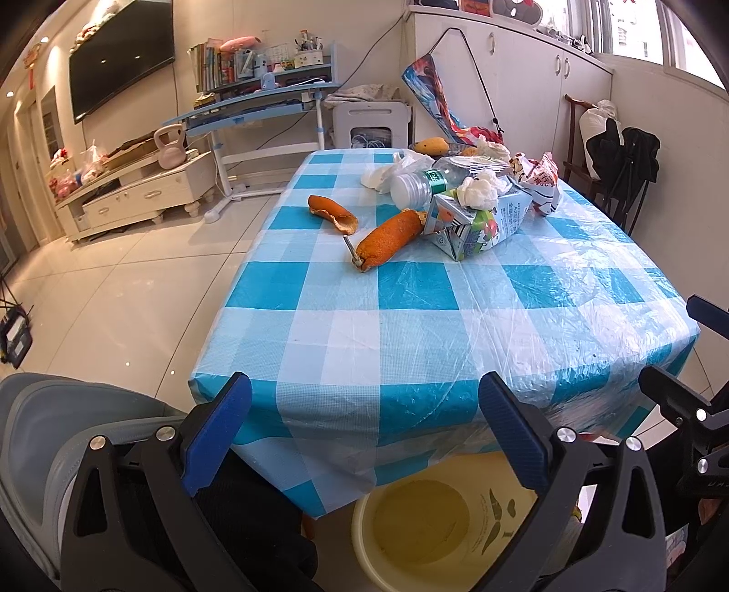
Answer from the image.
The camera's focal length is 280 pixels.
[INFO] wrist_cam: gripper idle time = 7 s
Which one is closer to the lens, the TV cabinet at column 136, row 195 or the milk carton at column 479, row 223, in this image? Answer: the milk carton
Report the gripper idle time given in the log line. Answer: The gripper idle time is 7 s.
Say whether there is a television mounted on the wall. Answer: Yes, a television is mounted on the wall at the left.
Compute the norm of the vector from the spot at column 233, row 226 to the blue checked table at column 410, row 318. Measure in cm. Answer: 120.6 cm
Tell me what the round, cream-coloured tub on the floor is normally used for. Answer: A tub like that is normally used for holding water or rubbish.
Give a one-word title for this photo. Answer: Clutter
